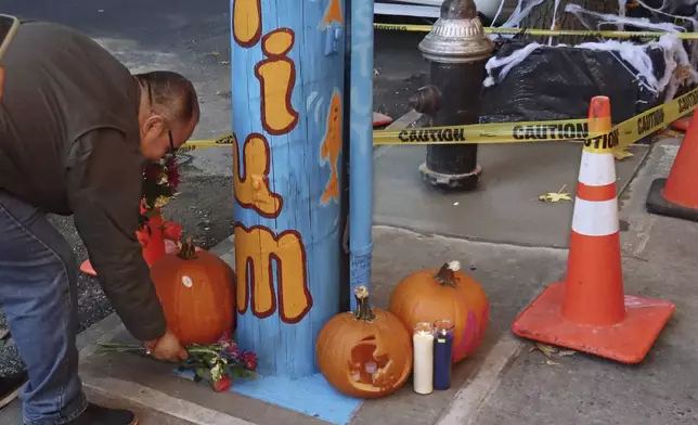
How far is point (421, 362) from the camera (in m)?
3.06
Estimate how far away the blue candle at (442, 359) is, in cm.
307.8
